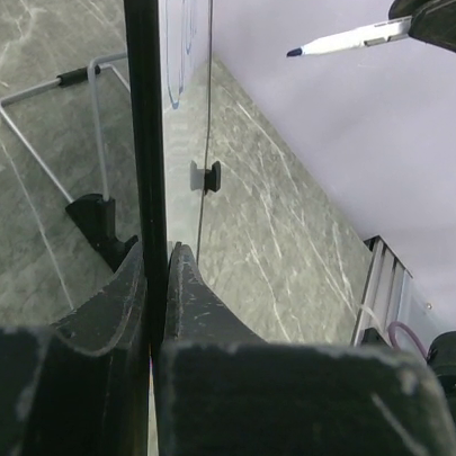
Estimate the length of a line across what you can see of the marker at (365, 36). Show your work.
Physical size ≈ 5.9 cm
Opposite edges: (287, 53), (409, 27)
Apparent size = √((409 − 287)² + (53 − 27)²) = 125 px
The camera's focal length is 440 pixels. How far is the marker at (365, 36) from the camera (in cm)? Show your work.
Distance from the camera = focal length × physical size / apparent size = 440 × 5.9 / 125 = 20.8 cm
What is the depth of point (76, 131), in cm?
39.8
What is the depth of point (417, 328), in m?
0.641
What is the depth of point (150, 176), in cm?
9.6
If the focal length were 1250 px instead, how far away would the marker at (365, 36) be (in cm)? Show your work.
Distance from the camera = focal length × physical size / apparent size = 1250 × 5.9 / 125 = 59.0 cm
